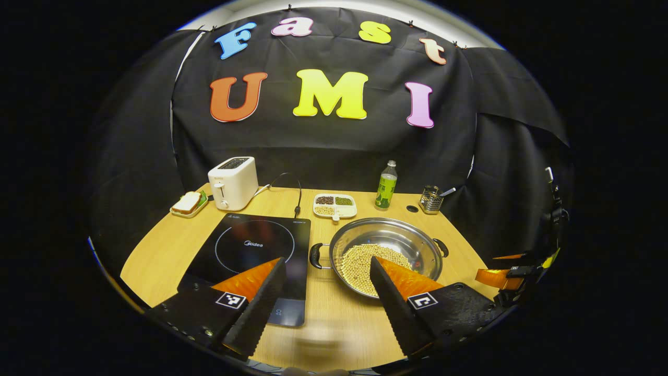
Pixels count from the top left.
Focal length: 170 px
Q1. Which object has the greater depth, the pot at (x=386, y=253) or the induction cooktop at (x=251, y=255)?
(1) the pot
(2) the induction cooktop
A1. 1

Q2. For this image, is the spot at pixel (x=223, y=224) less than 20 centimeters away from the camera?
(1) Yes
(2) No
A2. 2

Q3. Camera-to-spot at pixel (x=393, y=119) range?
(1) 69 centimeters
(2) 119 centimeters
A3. 1

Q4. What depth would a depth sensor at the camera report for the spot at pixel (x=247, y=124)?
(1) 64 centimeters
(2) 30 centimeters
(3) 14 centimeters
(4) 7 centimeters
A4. 1

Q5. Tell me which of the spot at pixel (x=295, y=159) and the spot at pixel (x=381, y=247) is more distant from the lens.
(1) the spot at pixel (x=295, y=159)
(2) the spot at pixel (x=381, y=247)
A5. 1

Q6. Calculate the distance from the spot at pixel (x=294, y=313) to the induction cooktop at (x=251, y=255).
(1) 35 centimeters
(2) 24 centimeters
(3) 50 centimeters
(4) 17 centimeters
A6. 4

